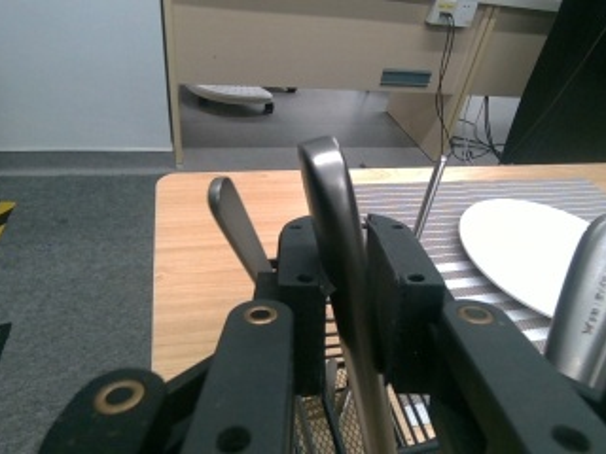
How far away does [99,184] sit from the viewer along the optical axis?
1.42 m

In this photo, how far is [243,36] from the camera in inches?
54.03

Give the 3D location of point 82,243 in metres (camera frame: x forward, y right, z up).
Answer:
(1.189, -0.643, -0.047)

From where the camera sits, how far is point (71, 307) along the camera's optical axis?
3.315 ft

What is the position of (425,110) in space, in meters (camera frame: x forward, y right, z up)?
(1.923, 0.572, 0.546)

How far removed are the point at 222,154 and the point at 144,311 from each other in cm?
84.4

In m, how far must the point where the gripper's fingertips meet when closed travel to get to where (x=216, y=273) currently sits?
0.27

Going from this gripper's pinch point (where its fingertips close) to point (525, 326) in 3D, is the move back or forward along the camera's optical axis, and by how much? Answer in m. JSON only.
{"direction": "forward", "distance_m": 0.253}

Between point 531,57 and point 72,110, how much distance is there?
1754mm

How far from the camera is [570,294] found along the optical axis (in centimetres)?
12.2

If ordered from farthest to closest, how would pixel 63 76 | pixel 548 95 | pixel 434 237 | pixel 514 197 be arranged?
pixel 548 95 > pixel 63 76 > pixel 514 197 > pixel 434 237

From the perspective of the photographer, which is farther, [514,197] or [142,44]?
[142,44]

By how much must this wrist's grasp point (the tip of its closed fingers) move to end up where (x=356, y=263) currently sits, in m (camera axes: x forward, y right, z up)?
(-0.034, 0.001, 0.000)

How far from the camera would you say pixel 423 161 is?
1.89 metres

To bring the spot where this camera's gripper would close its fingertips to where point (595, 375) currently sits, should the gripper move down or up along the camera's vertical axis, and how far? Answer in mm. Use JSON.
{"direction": "down", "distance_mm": 31}

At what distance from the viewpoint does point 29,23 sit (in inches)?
45.89

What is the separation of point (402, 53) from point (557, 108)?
58.5cm

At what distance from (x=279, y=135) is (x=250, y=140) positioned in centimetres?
15.1

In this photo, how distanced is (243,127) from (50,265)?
106.4cm

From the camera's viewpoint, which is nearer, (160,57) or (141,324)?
(141,324)

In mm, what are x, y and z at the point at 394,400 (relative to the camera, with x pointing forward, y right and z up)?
(294, 66, -124)

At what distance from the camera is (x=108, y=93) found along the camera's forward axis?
4.419 feet

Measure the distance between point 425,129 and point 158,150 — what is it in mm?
1202

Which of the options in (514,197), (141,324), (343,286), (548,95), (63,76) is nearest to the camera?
(343,286)

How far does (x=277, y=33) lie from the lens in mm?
1388

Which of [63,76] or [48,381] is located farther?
[63,76]

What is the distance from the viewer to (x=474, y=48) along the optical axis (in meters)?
1.59
